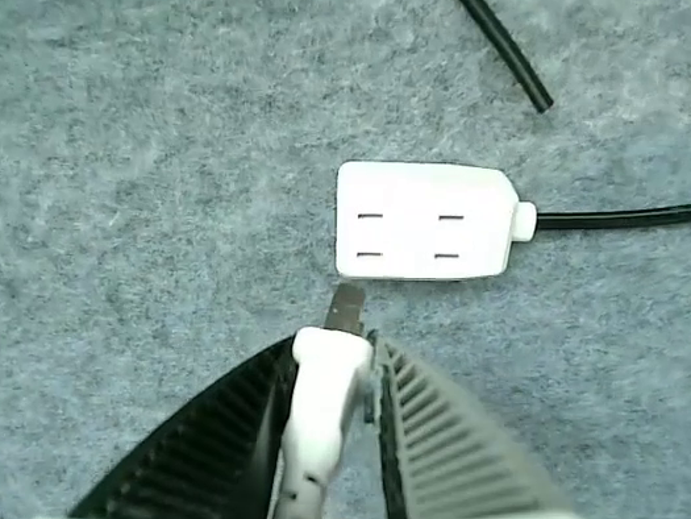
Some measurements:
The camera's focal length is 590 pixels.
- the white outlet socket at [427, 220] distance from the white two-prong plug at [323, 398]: 0.067 m
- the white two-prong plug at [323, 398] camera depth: 0.116 m
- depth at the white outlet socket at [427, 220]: 0.164 m
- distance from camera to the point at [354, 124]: 0.173 m
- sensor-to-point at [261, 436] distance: 0.101 m
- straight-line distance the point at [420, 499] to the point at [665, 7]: 0.142 m
